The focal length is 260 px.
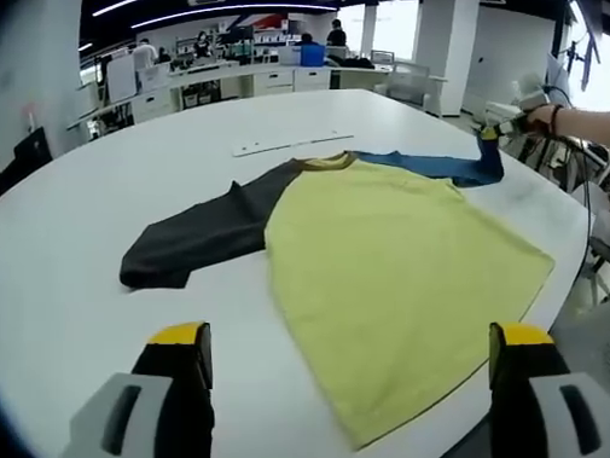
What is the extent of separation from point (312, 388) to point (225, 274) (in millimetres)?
153

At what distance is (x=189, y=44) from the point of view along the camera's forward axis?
4.130 meters

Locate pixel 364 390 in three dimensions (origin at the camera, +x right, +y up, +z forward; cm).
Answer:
(4.2, -13.1, 17.2)

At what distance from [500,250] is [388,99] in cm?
93.2

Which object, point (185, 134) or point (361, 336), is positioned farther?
point (185, 134)

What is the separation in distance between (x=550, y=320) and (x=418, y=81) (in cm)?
289.0

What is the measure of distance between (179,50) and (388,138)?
6003 mm

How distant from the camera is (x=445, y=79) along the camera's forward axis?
2.741 meters

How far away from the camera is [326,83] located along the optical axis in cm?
227.0

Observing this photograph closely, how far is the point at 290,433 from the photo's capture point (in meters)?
0.148

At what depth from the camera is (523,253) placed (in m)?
0.269

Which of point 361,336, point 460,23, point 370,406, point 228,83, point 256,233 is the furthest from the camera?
point 228,83

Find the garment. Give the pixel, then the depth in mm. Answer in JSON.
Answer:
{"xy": [396, 261], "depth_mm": 278}

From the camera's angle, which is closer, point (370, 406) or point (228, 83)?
point (370, 406)

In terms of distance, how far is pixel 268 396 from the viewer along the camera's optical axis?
17.3 cm

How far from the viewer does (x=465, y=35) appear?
265.8 cm

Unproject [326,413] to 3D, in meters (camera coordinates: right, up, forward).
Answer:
(0.010, -0.144, 0.160)

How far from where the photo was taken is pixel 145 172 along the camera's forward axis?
1.584ft

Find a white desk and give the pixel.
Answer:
[46, 284]
